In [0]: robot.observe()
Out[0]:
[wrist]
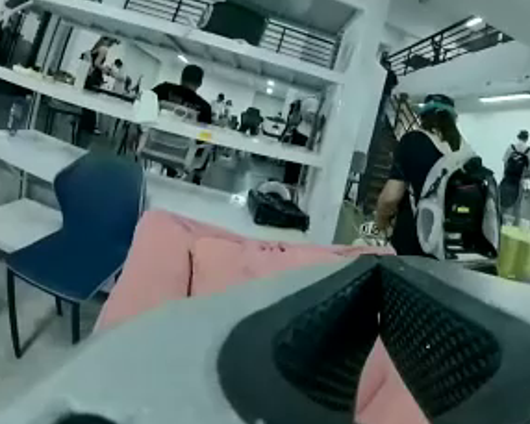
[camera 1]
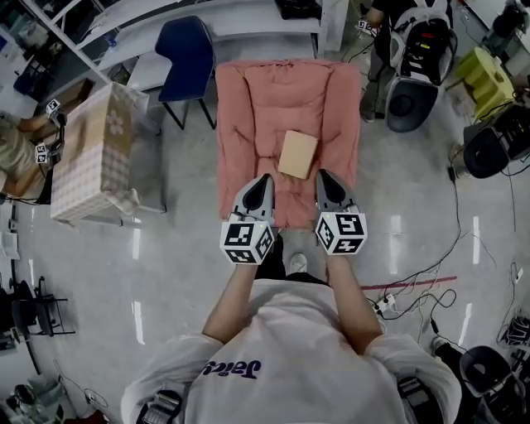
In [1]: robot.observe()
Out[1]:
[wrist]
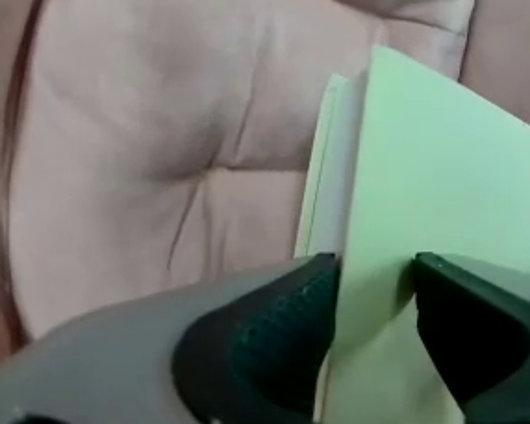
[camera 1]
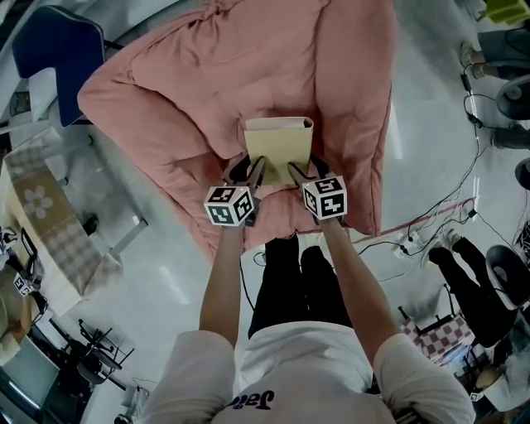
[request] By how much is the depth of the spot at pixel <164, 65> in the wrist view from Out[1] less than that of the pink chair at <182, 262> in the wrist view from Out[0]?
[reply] 527 millimetres
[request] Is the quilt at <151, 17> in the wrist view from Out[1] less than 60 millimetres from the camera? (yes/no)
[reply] no
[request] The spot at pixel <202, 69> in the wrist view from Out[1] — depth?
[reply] 141 millimetres
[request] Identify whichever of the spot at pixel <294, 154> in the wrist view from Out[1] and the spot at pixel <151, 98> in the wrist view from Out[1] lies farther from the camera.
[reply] the spot at pixel <294, 154> in the wrist view from Out[1]
